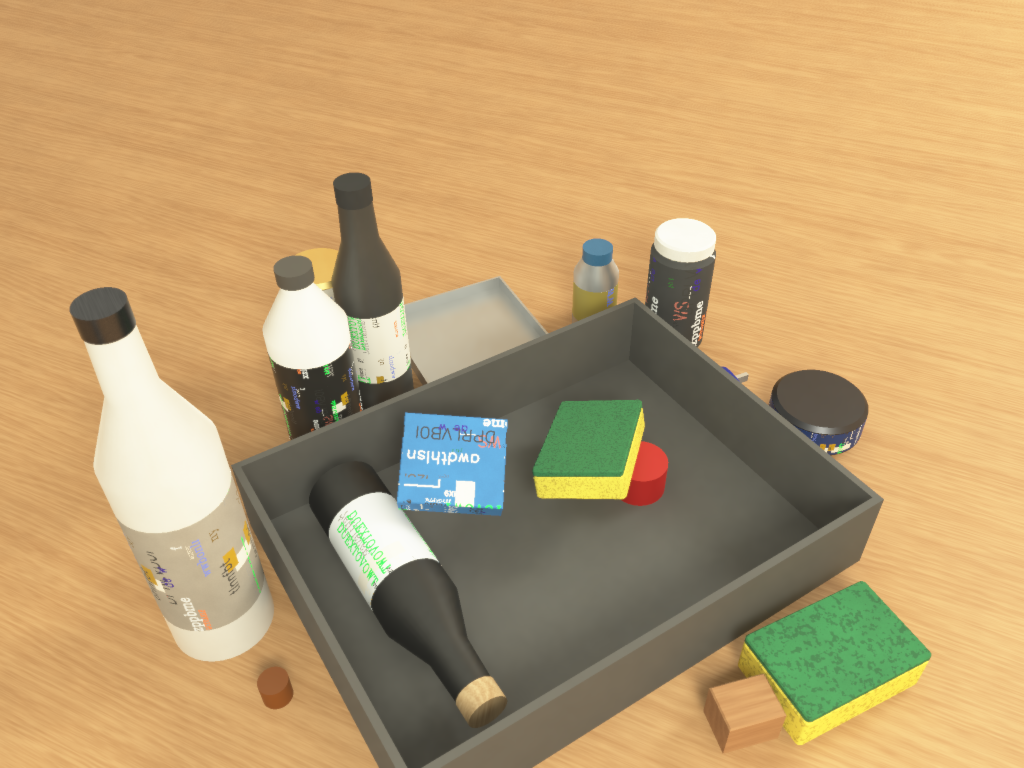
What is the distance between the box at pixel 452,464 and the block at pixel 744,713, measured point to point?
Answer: 10.6 in
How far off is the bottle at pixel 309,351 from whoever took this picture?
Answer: 28.5 in
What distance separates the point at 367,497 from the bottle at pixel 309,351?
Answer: 5.0 in
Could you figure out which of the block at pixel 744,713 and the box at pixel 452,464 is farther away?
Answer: the box
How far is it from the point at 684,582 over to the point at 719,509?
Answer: 3.3 in
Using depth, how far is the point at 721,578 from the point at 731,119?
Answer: 31.8 in
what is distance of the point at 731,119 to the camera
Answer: 51.2 in
